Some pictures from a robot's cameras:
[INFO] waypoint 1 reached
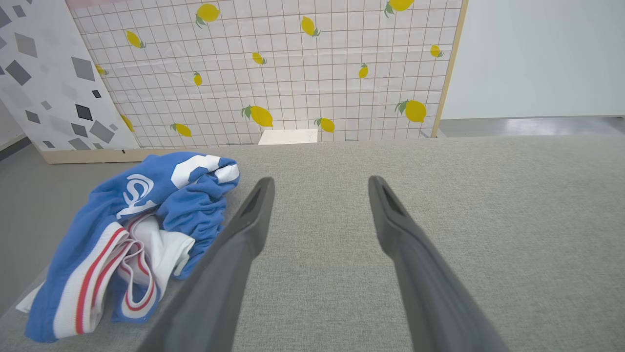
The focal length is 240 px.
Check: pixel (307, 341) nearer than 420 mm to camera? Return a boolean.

true

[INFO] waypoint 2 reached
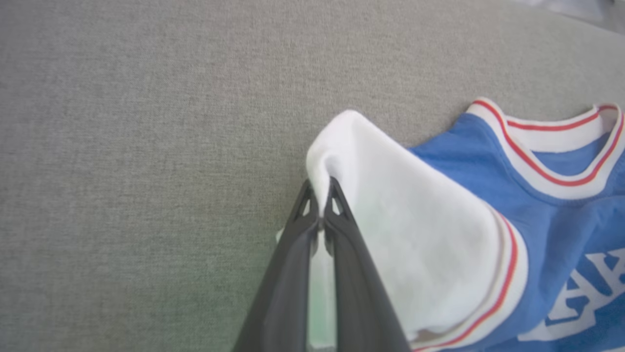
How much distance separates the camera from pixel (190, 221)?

122 mm

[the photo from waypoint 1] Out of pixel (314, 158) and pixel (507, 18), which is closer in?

pixel (314, 158)

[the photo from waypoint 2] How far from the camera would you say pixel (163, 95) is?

136 mm

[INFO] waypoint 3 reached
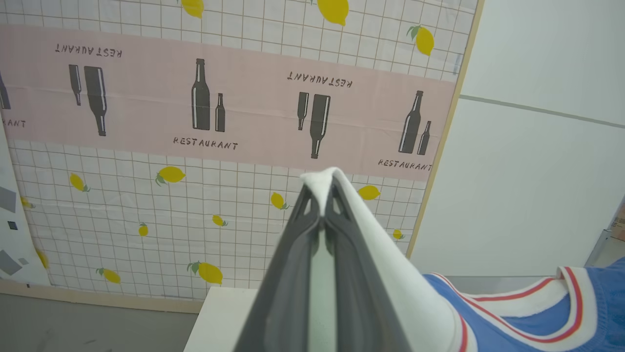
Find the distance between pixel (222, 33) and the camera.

577 mm

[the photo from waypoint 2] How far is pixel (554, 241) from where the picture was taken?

145 mm

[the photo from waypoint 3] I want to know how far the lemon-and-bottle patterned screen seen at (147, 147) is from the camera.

650 mm

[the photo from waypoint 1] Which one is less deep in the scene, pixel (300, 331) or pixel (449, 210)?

pixel (300, 331)

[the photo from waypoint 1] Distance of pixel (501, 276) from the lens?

205 mm

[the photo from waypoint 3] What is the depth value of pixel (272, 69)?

616 mm

